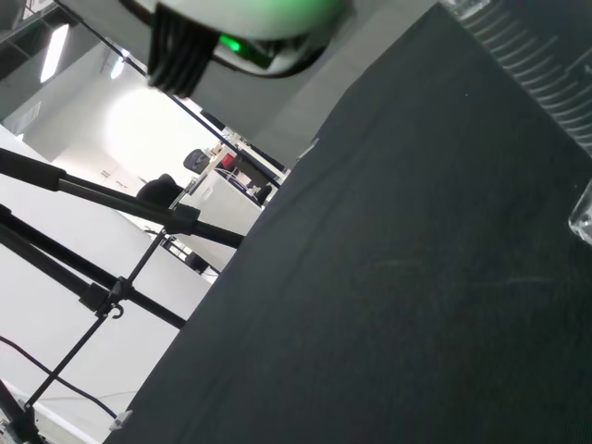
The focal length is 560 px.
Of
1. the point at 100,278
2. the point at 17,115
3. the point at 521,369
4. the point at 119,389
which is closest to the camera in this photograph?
the point at 521,369

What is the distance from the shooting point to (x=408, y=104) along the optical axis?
464mm

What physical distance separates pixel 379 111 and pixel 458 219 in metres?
0.320

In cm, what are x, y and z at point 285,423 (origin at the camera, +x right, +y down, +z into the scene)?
(-0.6, 8.6, 24.4)

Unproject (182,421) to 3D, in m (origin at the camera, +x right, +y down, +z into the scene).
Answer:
(-0.075, 0.129, 0.370)

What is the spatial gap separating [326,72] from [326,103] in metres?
0.153

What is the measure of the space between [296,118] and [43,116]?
14.094 feet

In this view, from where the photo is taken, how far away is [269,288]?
1.389ft

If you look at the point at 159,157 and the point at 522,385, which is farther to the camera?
the point at 159,157

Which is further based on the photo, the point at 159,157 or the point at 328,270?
the point at 159,157

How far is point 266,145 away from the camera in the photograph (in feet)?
8.054

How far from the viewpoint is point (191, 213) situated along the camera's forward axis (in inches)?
29.15

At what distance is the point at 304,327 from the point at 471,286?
0.414 feet

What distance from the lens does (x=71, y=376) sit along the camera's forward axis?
2001 mm

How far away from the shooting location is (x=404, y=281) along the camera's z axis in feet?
0.797

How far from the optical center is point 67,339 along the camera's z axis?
2016mm

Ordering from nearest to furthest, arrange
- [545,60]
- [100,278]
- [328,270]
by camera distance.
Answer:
[545,60]
[328,270]
[100,278]

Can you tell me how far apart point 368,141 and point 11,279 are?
1.884 meters

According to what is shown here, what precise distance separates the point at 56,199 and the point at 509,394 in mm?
2563

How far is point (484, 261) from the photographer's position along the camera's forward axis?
0.201 metres

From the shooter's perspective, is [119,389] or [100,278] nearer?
[100,278]

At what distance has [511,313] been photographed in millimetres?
169

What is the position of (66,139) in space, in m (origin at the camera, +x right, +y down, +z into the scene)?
(-2.328, -0.841, 5.711)
